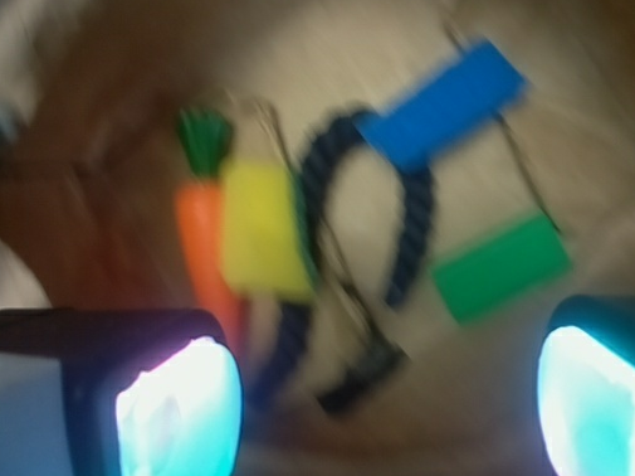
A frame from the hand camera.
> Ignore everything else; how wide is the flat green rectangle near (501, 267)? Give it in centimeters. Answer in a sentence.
A gripper closing on the flat green rectangle near (501, 267) needs an opening of about 3.2 cm.
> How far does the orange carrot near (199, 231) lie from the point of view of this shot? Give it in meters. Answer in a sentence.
The distance between the lens and the orange carrot near (199, 231) is 0.186 m.
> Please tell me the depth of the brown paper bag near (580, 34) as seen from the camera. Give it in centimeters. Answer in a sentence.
The camera sees the brown paper bag near (580, 34) at a depth of 19.4 cm.
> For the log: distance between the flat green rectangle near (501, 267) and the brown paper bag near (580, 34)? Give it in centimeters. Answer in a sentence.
The vector from the flat green rectangle near (501, 267) to the brown paper bag near (580, 34) has a length of 11.8 cm.
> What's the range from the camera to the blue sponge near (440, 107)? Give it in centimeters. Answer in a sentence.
In this image, the depth of the blue sponge near (440, 107) is roughly 17.3 cm.
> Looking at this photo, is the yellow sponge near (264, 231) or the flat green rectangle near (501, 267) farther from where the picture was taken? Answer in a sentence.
Between the flat green rectangle near (501, 267) and the yellow sponge near (264, 231), the one that lies farther from the camera is the flat green rectangle.
